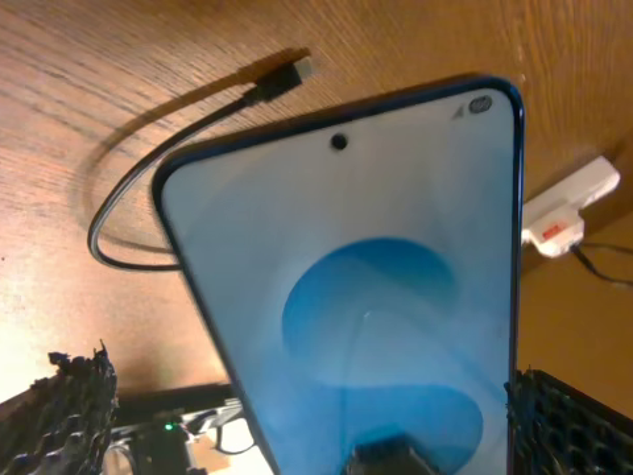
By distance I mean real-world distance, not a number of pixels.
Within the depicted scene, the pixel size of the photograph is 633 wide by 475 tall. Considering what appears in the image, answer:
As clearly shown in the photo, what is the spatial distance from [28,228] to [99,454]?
145 millimetres

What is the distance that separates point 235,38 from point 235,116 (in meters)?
0.039

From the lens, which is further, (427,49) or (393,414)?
(427,49)

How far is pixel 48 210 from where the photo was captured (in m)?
0.195

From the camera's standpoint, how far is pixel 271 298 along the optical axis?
0.094 m

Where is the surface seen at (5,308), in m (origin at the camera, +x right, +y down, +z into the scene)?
(-0.177, 0.040, 0.244)

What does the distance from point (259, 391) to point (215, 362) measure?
0.409m

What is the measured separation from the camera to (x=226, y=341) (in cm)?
9.8

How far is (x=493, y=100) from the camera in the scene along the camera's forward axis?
0.263 feet

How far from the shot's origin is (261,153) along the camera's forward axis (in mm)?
79

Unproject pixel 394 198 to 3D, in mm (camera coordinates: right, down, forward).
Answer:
(16, -8, 87)

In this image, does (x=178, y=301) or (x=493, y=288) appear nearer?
(x=493, y=288)

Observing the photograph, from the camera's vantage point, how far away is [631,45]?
0.928 ft

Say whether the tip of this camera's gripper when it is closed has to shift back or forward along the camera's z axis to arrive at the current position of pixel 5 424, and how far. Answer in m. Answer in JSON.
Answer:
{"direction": "back", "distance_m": 0.029}

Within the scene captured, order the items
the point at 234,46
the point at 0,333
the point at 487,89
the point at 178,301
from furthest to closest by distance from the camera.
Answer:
the point at 178,301 → the point at 0,333 → the point at 234,46 → the point at 487,89

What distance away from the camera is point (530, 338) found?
78.5 cm

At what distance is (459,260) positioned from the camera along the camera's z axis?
0.096m

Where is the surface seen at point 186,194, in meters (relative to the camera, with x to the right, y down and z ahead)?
(-0.024, -0.008, 0.080)

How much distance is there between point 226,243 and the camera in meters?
0.086

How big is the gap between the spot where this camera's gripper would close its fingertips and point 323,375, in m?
0.011

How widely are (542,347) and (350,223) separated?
2.683 feet

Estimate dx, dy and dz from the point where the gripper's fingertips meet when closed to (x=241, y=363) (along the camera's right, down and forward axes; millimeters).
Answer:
(-18, -4, 6)

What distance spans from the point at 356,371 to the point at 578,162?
1.392 feet

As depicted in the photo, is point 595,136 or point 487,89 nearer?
point 487,89

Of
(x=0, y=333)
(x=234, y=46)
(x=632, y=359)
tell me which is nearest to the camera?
(x=234, y=46)

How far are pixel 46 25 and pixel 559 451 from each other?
178 millimetres

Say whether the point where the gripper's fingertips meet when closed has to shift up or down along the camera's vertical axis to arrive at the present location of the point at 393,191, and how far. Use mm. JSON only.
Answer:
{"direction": "up", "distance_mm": 43}
